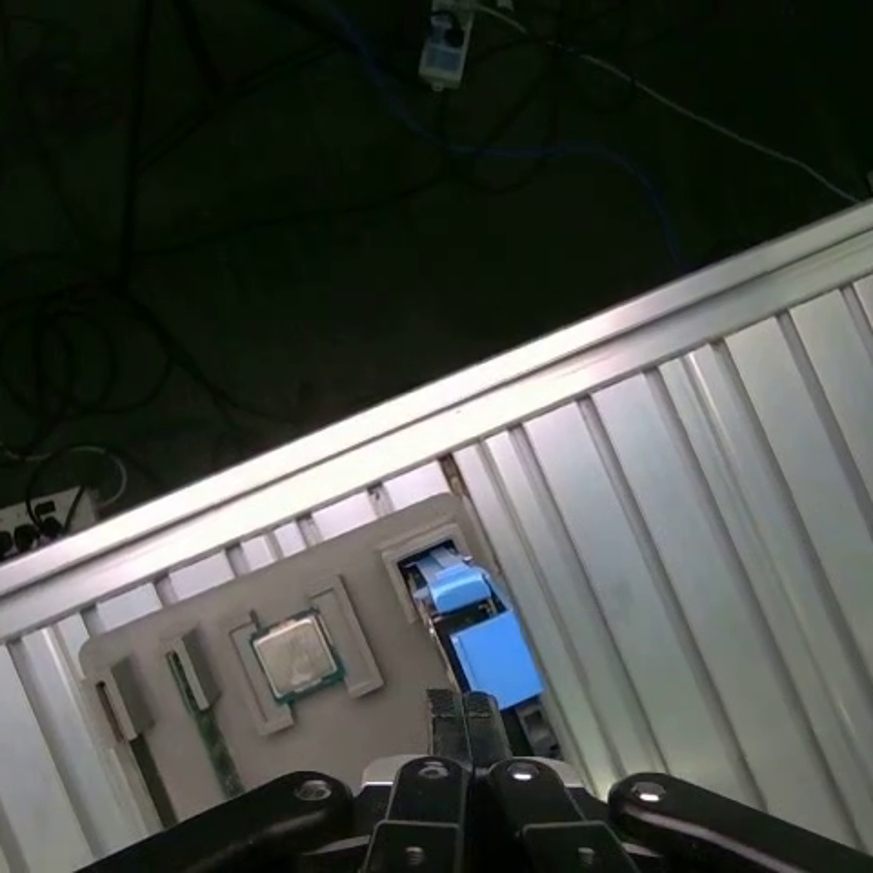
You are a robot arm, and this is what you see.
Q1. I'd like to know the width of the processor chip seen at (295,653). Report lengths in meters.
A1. 0.033 m

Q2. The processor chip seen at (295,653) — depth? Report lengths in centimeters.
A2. 34.8 cm

